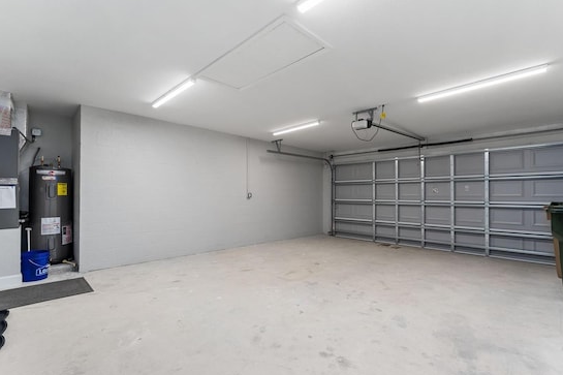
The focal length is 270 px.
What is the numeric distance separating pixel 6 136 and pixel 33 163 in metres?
0.95

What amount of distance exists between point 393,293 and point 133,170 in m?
4.47

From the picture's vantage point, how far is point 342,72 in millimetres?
3086

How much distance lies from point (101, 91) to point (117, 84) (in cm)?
42

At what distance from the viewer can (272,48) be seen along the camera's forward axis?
2.51m

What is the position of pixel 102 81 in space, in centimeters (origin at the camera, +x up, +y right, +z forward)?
(130, -220, 325)

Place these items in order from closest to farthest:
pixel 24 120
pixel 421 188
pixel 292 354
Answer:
1. pixel 292 354
2. pixel 24 120
3. pixel 421 188

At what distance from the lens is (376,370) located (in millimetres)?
1834

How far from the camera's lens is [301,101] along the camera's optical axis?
4.03m

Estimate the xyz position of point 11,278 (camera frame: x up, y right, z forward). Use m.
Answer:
(-1.22, -3.61, 3.42)

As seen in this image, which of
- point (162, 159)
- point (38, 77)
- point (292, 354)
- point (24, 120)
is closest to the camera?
point (292, 354)

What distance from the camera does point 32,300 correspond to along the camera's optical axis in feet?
9.69

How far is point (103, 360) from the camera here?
1.89m

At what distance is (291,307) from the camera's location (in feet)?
9.31

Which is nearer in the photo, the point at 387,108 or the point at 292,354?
the point at 292,354

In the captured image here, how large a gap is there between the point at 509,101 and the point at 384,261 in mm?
3129

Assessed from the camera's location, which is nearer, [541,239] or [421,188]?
[541,239]

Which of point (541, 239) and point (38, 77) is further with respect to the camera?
point (541, 239)

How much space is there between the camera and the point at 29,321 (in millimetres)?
2445

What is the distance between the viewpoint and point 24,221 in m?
3.86

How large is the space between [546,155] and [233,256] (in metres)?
6.20

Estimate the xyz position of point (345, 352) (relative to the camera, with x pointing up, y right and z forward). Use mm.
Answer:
(-1281, 493, 2030)

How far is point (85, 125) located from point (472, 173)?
24.4 feet
